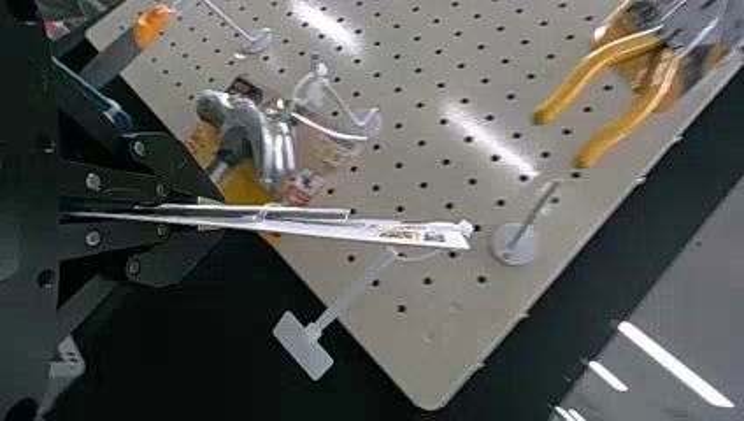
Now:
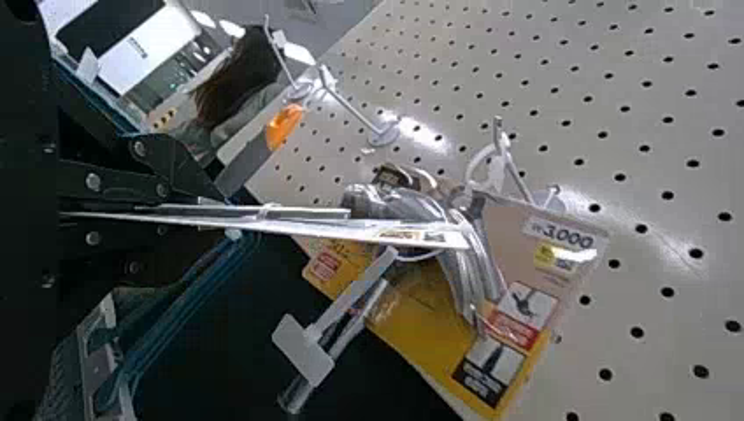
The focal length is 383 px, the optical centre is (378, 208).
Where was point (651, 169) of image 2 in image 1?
[440, 101]
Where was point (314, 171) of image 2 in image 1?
[190, 68]
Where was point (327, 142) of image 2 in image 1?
[203, 42]
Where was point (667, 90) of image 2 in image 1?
[468, 42]
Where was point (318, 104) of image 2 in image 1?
[196, 0]
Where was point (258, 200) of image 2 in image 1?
[137, 93]
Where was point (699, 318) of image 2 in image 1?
[434, 201]
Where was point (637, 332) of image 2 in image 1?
[401, 209]
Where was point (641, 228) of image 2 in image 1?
[422, 143]
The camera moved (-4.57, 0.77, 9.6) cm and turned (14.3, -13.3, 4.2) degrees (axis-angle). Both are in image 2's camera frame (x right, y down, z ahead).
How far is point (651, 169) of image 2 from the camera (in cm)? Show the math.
Same point in image 1: (440, 101)
Lens distortion: small
Corrected for the turn = (440, 101) rotated by (-14.3, 13.3, -4.2) degrees = (527, 188)
Shift in x = 527 - 651 = -124 px
Pixels from centre = 527 - 378 = 149 px
Depth = (focal length × move right - pixels from centre × move ahead) / shift = (383 × (-4.57) - 149 × 9.6) / (-124) = (-1750.31 - 1430.4) / (-124) = -3180.71 / (-124) = 25.7 cm
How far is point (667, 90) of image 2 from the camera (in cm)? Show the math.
Same point in image 1: (468, 42)
Lens distortion: small
Corrected for the turn = (468, 42) rotated by (-14.3, 13.3, -4.2) degrees = (549, 129)
Shift in x = 549 - 667 = -118 px
Pixels from centre = 549 - 378 = 171 px
Depth = (focal length × move right - pixels from centre × move ahead) / shift = (383 × (-4.57) - 171 × 9.6) / (-118) = (-1750.31 - 1641.6) / (-118) = -3391.91 / (-118) = 28.7 cm
